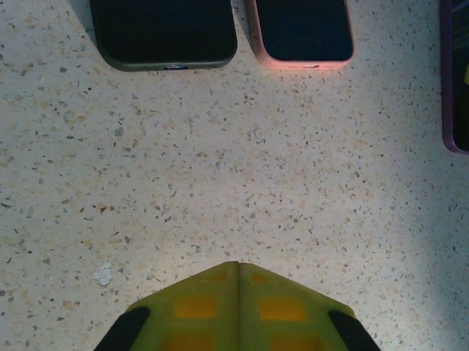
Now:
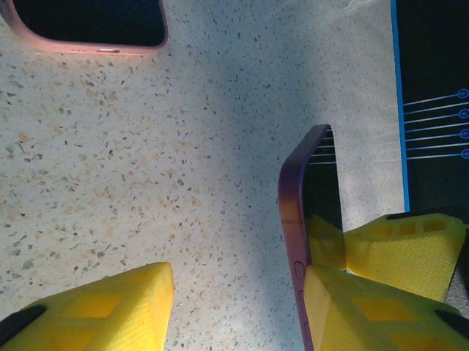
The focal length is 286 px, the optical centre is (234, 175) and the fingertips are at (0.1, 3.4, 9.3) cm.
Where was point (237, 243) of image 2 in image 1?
[405, 240]
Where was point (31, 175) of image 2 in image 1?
[258, 153]
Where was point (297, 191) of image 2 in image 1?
out of view
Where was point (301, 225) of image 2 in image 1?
out of view
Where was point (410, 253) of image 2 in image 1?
out of view
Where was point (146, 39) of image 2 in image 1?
[337, 55]
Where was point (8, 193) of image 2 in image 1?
[246, 163]
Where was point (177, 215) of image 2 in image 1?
[353, 202]
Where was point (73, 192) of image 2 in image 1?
[281, 169]
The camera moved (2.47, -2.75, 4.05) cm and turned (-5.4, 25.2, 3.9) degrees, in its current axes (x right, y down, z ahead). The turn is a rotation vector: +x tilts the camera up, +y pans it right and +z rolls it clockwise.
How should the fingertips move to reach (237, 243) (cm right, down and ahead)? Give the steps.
In image 1: (405, 240)
Lens distortion: small
With the camera's turn undone = (405, 240) rotated by (5.4, -25.2, -3.9) degrees = (264, 199)
Shift in y = 199 - 243 = -44 px
Pixels from centre = 199 - 175 = 24 px
Depth = (focal length · move down - pixels from centre · move ahead) / shift = (286 · (-2.75) - 24 · 4.05) / (-44) = (-786.5 - 97.2) / (-44) = -883.7 / (-44) = 20.1 cm
Right of the camera = (x - centre x) · depth / focal length = (237 - 234) · 20.1 / 286 = 0.2 cm
Down from the camera = (y - centre y) · depth / focal length = (243 - 175) · 20.1 / 286 = 4.8 cm
From the fingertips = (right, down, depth) - fingertips = (0.2, 4.8, 20.1) - (0.1, 3.4, 9.3) = (0.1, 1.4, 10.8) cm
If I closed now, would that point be between the fingertips? no
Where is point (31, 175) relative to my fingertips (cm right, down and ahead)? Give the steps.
In image 1: (258, 153)
Lens distortion: small
With the camera's turn undone = (258, 153) rotated by (5.4, -25.2, -3.9) degrees = (124, 126)
Shift in x = 124 - 31 = 93 px
Pixels from centre = 124 - 234 = -110 px
Depth = (focal length · move right - pixels from centre · move ahead) / shift = (286 · 2.47 - (-110) · 4.05) / 93 = (706.42 - (-445.5)) / 93 = 1151.92 / 93 = 12.4 cm
Right of the camera = (x - centre x) · depth / focal length = (31 - 234) · 12.4 / 286 = -8.8 cm
Down from the camera = (y - centre y) · depth / focal length = (175 - 175) · 12.4 / 286 = 0.0 cm
From the fingertips = (right, down, depth) - fingertips = (-8.8, 0.0, 12.4) - (0.1, 3.4, 9.3) = (-8.9, -3.4, 3.1) cm
If I closed now, would that point be between the fingertips? no
